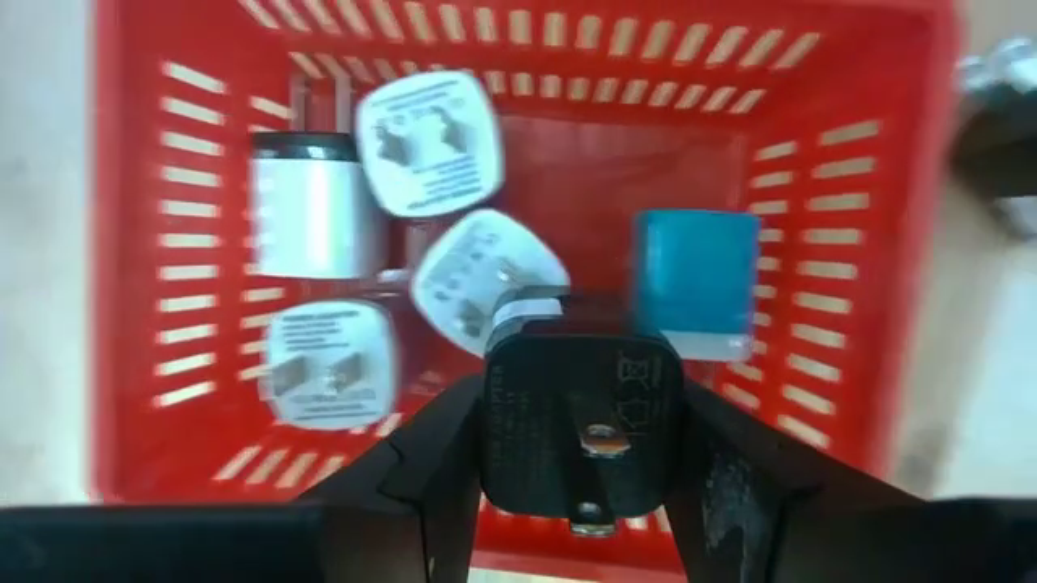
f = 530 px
Prompt: Not the length, the width: how wide is the light blue block at <697, 243>? (Unit: centimeters)
Response: Best guess: 2.6 cm.

Prompt: Let me know whether the white adapter at <426, 120> exceeds 6 cm in width. True or false?
Response: false

Prompt: Compute the depth of the white adapter at <426, 120> in camera coordinates. (Unit: centimeters)
Response: Roughly 11.2 cm.

